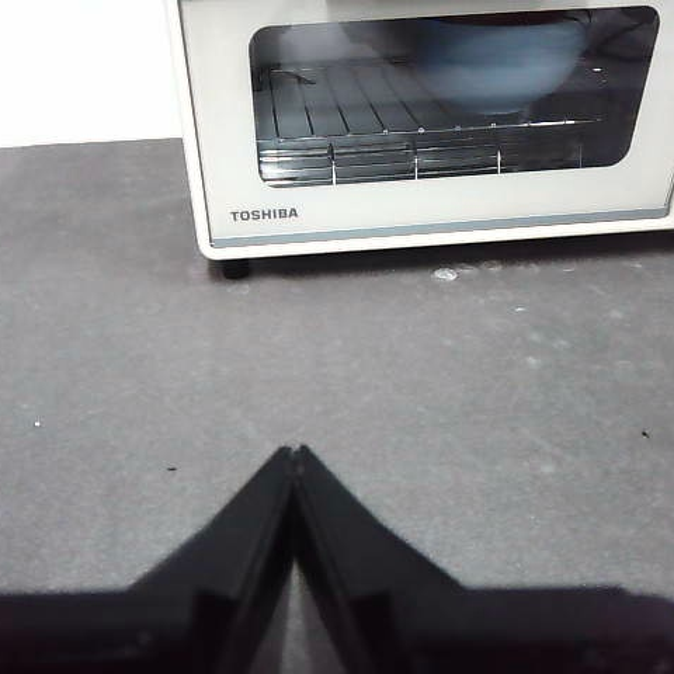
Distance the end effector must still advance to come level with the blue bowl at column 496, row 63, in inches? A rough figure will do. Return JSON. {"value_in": 11}
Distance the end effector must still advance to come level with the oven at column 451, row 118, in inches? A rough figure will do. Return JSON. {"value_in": 11}
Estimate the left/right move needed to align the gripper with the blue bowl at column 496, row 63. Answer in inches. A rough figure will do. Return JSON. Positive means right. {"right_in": 4}
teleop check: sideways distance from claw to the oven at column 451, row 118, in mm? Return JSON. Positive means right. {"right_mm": 90}
